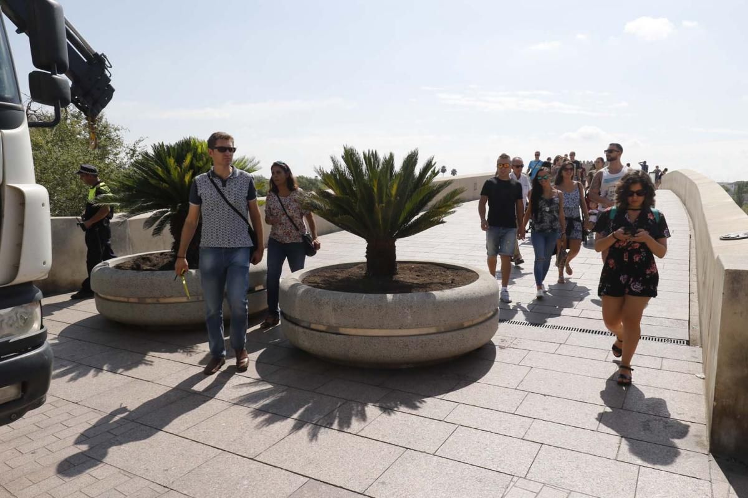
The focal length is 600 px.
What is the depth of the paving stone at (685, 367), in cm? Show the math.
Endpoints: (662, 362), (702, 370)
Actual size ≈ 33.6 cm
Size in pixels = √((702 − 662)² + (370 − 362)²) = 41 px
Depth = focal length × actual size / size in pixels = 600 × 33.6 / 41 = 491.7 cm
